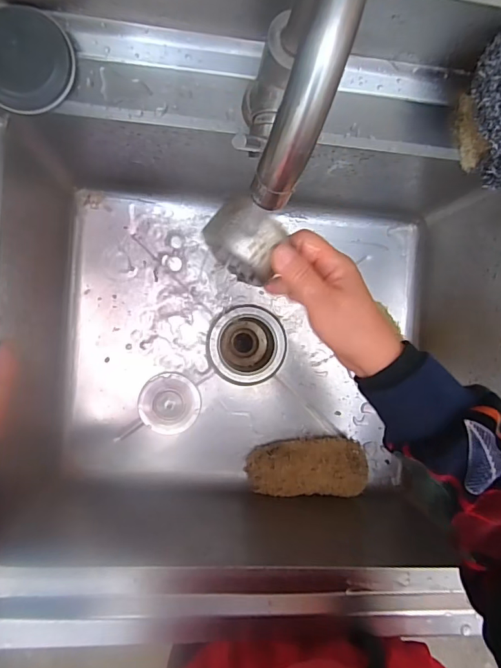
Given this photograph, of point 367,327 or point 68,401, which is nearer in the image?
point 367,327

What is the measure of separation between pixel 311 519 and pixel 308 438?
0.112 meters

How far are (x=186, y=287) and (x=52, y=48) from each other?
31.7 centimetres

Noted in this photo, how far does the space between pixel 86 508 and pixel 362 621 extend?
0.362 m

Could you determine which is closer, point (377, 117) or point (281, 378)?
point (377, 117)

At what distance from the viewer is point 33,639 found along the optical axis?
39.8 centimetres

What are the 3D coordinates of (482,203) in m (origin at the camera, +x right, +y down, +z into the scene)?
(0.270, -0.152, 0.520)

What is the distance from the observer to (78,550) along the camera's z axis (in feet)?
1.885

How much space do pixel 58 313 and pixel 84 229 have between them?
0.117 m

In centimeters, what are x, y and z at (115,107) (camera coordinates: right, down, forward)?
(-12.1, -20.4, 40.2)

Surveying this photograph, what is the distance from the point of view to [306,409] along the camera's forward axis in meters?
0.657

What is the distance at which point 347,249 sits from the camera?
0.660 m

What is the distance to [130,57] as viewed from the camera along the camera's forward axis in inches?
16.08

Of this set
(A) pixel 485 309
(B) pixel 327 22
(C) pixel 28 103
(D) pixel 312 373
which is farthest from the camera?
(D) pixel 312 373

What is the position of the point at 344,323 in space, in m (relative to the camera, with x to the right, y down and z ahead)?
(0.067, -0.007, 0.321)

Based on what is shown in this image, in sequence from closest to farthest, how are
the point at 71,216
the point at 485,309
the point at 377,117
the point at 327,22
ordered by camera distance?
the point at 327,22, the point at 377,117, the point at 485,309, the point at 71,216

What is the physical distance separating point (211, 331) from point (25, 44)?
1.250ft

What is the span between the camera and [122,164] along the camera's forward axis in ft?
1.749

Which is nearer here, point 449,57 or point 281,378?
point 449,57

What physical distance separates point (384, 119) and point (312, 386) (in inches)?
14.29

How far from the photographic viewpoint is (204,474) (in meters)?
0.635

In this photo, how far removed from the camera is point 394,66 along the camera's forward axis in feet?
1.405

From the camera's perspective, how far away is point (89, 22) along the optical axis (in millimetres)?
389
